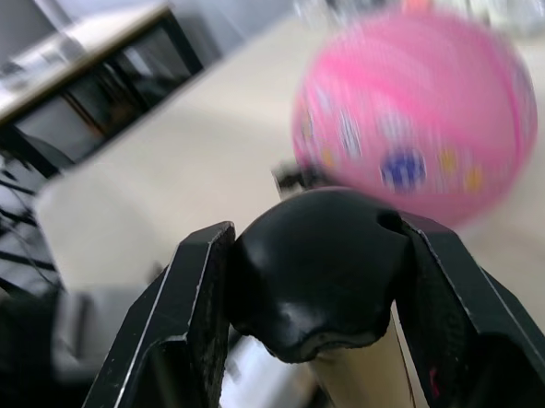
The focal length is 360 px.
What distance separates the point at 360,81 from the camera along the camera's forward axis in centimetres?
22.6

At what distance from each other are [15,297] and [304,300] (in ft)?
0.803

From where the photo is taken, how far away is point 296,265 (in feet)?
0.238

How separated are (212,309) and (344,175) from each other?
18.7 cm

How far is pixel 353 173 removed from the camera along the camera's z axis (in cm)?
23.7

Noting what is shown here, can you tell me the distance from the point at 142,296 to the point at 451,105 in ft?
0.676

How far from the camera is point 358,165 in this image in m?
0.233

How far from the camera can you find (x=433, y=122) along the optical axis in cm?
21.0

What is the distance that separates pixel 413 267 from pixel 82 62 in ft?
4.735

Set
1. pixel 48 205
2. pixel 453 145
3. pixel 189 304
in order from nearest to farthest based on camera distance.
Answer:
1. pixel 189 304
2. pixel 453 145
3. pixel 48 205

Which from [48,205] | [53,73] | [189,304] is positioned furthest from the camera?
[53,73]

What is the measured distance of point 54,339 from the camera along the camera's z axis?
226 mm

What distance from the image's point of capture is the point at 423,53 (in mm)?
214

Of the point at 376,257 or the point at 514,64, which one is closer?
the point at 376,257

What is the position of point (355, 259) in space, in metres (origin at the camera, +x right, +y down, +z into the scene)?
(0.017, 0.011, 0.072)

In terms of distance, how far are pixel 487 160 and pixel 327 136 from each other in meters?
0.100

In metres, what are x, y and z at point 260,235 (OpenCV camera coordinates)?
(-0.003, 0.007, 0.082)

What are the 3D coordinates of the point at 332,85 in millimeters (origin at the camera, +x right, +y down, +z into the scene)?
(40, -80, 241)

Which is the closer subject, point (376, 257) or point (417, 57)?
point (376, 257)

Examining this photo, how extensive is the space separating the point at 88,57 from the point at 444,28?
1.335 metres

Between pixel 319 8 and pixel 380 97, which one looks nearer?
pixel 380 97

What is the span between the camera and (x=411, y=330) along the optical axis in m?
0.078

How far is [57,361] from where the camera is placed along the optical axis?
22.2 cm
